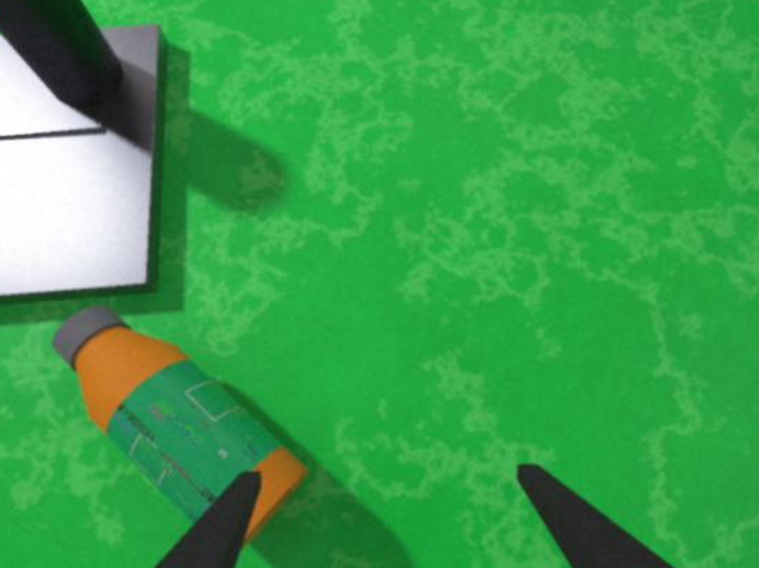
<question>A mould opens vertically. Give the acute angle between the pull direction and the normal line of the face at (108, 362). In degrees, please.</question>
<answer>23°</answer>
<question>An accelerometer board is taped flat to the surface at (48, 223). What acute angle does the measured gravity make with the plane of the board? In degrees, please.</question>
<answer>90°</answer>
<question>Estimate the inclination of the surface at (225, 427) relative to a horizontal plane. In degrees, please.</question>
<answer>42°</answer>
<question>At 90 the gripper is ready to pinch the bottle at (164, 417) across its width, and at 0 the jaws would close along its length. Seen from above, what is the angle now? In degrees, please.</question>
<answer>43°</answer>
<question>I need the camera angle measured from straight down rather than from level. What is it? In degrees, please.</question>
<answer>21°</answer>
